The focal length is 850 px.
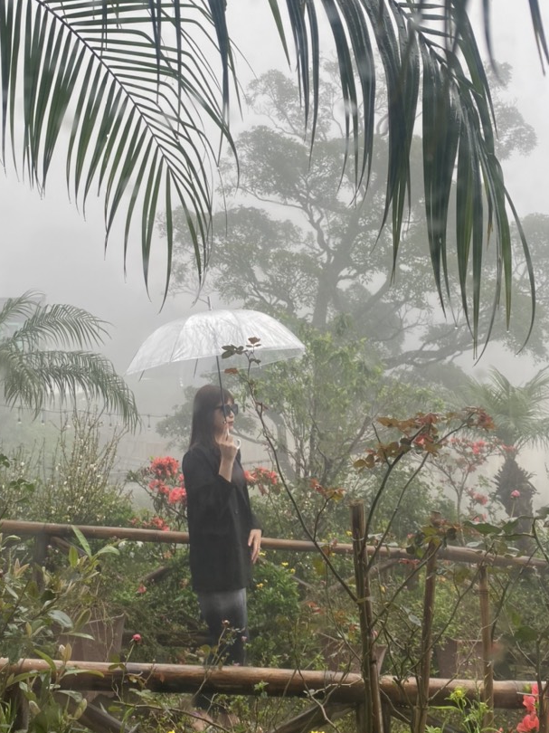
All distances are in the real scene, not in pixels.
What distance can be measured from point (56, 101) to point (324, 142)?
5.61 m

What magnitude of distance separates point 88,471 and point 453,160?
423cm

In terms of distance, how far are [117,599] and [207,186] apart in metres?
2.58

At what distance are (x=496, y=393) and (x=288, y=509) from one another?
1970mm

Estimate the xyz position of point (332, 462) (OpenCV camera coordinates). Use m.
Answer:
(0.35, 0.58, 5.13)

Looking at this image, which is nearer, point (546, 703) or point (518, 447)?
point (546, 703)

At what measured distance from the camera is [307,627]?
2.78 m

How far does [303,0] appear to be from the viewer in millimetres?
1178

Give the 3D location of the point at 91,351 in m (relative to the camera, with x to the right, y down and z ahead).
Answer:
(-1.40, -0.11, 6.47)

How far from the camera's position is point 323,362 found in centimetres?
549

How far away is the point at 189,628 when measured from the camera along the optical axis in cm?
373

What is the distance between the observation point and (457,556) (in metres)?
3.00

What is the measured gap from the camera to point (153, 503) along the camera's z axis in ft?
16.4

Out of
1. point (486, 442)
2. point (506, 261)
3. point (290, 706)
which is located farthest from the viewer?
point (486, 442)

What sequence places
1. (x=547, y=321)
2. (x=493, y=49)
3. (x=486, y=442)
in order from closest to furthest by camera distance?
(x=493, y=49) → (x=486, y=442) → (x=547, y=321)

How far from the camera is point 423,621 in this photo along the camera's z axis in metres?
1.29

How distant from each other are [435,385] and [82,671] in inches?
202

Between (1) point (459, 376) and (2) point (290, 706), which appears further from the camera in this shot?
(1) point (459, 376)

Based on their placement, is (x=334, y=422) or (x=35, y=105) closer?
(x=35, y=105)

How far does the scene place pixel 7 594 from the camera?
3.60 feet

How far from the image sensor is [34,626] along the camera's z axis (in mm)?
1035

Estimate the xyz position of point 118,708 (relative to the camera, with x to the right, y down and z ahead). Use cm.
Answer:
(-30, 65, 159)

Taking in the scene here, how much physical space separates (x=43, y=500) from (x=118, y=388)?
5.16ft
